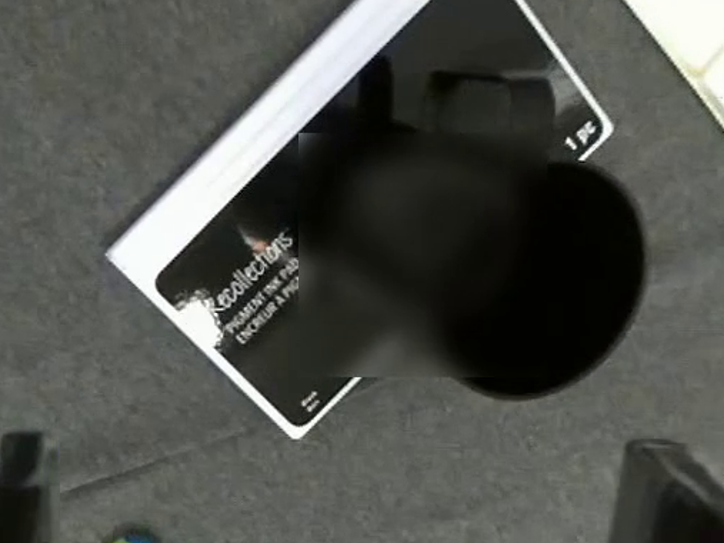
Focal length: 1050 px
Query: Would you say the spot at pixel (236, 447) sits under 70 centimeters away from the camera? Reply YES or NO.
Result: YES
Query: i need the depth for the spot at pixel (97, 346)
Result: about 44.8 centimeters
Query: How far off is the spot at pixel (236, 447) from the spot at pixel (47, 107)?
Result: about 17.8 centimeters
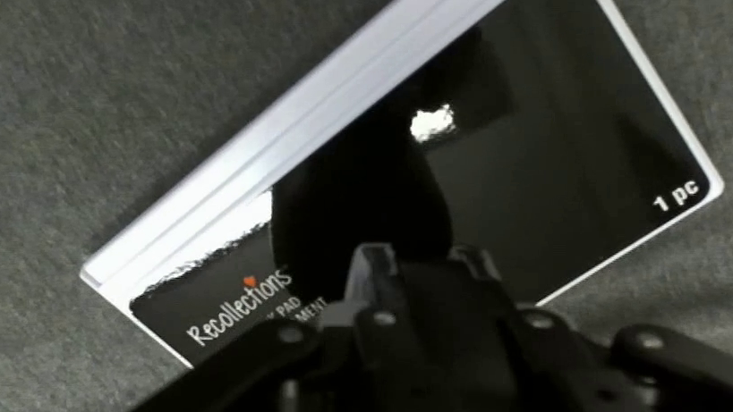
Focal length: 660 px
Query: Would you say the spot at pixel (669, 168) sits under 20 centimeters away from the camera? Reply YES or NO.
Result: NO
Query: i need the depth for the spot at pixel (72, 370)
Result: about 27.4 centimeters
Query: How far off is the spot at pixel (500, 88) from the spot at pixel (72, 370)?
Result: about 21.0 centimeters
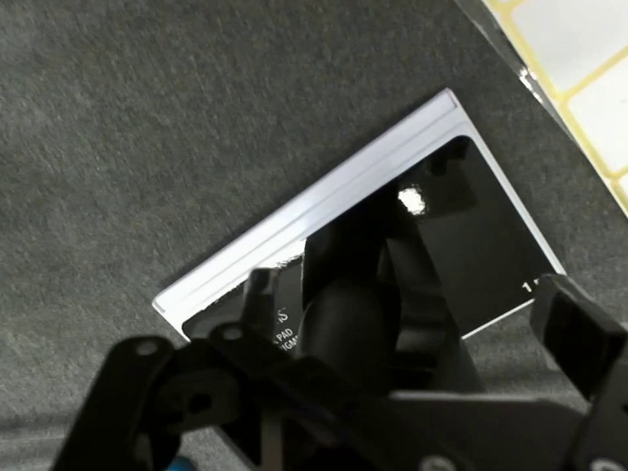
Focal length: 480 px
Query: Would you say the spot at pixel (280, 316) sits under 10 centimeters away from the camera? Reply YES or NO.
Result: NO
Query: i need the depth for the spot at pixel (17, 131)
Result: about 25.6 centimeters
Query: How far off is the spot at pixel (17, 131) from the spot at pixel (194, 248)?
Result: about 11.0 centimeters
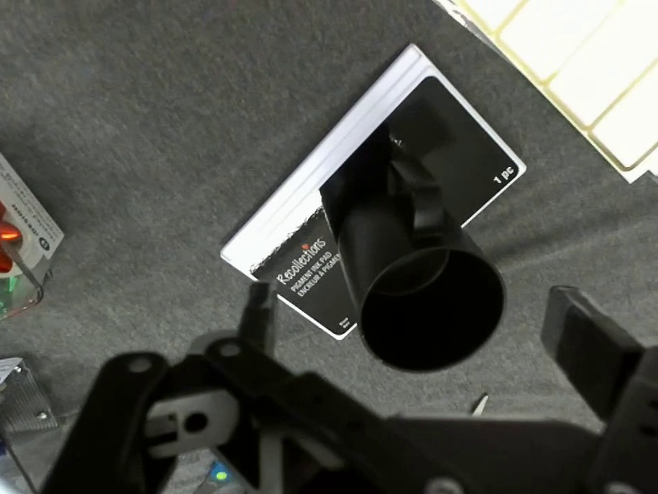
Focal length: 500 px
Query: Would you say the spot at pixel (605, 372) sits under 7 centimeters away from the camera? Reply YES or NO.
Result: NO
Query: i need the depth for the spot at pixel (556, 398)
Result: about 49.3 centimeters
Query: How far off is the spot at pixel (385, 437) from the spot at pixel (556, 398)?
Result: about 47.9 centimeters
